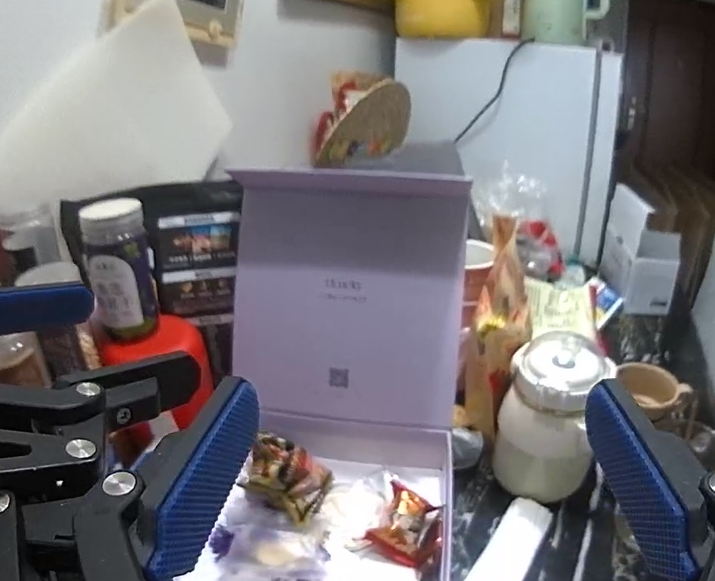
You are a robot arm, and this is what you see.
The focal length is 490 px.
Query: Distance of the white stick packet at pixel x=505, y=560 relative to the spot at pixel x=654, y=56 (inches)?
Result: 150.2
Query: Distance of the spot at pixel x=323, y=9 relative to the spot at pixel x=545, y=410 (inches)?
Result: 33.6
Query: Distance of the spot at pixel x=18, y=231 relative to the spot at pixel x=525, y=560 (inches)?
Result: 20.6
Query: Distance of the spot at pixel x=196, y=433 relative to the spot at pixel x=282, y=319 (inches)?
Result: 14.7
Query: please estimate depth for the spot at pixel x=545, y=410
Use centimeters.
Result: 37.4
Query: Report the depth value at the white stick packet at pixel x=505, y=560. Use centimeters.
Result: 34.5
